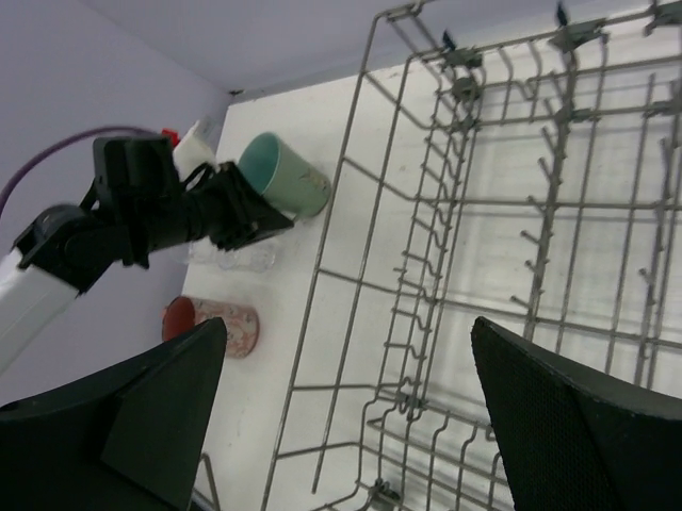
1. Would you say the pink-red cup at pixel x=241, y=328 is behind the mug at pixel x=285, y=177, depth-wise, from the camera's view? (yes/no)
Yes
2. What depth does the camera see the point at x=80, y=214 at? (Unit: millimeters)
388 mm
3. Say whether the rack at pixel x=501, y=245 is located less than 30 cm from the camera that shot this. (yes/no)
No
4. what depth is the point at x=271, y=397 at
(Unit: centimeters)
62.1 cm
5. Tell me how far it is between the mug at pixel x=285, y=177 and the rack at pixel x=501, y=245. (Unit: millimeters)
279 mm
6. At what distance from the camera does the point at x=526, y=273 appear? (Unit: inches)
16.9 in
